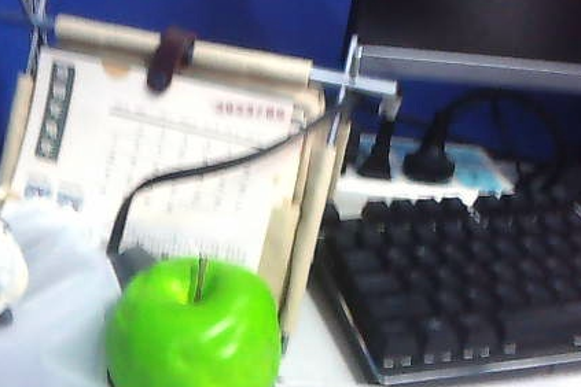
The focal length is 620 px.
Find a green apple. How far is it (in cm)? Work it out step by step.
Pixel: (192, 331)
Endpoints: (114, 309), (277, 373)
Size in the image = sqrt((277 - 114)^2 + (373 - 309)^2) = 175 px
Actual size ≈ 7.8 cm
Depth = focal length * actual size / size in the image = 620 * 7.8 / 175 = 27.6 cm
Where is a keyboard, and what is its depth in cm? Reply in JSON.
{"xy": [445, 290], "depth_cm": 36.9}
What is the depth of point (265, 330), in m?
0.277
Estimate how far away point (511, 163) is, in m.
0.579
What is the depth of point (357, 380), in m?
0.347
